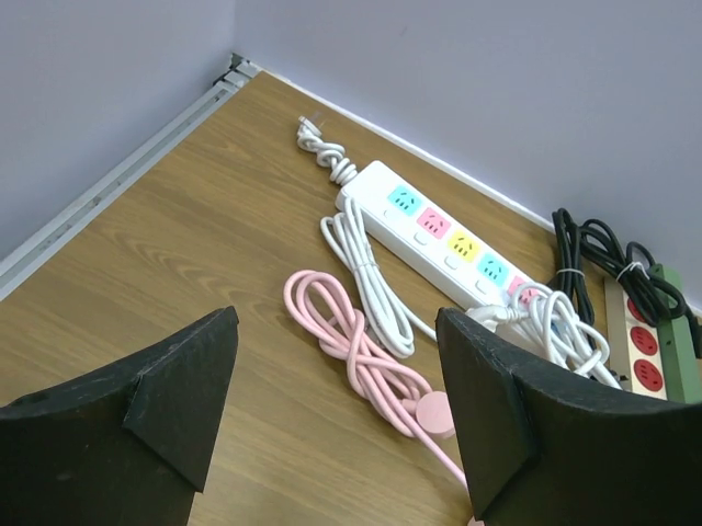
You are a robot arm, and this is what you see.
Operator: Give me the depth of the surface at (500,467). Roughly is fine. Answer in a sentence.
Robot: The distance between the camera and the surface at (500,467) comes out to 9 centimeters.
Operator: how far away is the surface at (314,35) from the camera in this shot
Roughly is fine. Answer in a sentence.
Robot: In camera coordinates, the surface at (314,35) has a depth of 54 centimeters.
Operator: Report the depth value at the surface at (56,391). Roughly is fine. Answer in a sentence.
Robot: The picture puts the surface at (56,391) at a depth of 8 centimeters.
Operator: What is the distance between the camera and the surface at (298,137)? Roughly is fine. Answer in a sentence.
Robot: Looking through the camera, the surface at (298,137) is about 53 centimeters away.
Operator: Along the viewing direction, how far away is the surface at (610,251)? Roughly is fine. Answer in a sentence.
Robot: The surface at (610,251) has a depth from the camera of 56 centimeters.
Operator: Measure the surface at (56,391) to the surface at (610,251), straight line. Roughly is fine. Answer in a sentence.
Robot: Going straight from the surface at (56,391) to the surface at (610,251) covers 62 centimeters.
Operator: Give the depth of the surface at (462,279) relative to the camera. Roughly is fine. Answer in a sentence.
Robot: The surface at (462,279) appears at a camera distance of 46 centimeters.
